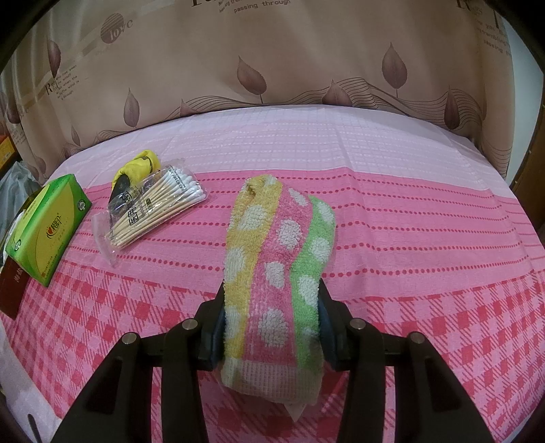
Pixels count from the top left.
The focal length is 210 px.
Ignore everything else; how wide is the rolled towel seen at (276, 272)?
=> about 4.3 centimeters
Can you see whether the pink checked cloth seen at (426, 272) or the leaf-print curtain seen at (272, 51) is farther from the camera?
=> the leaf-print curtain
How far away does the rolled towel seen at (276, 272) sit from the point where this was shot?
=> about 9.2 centimeters
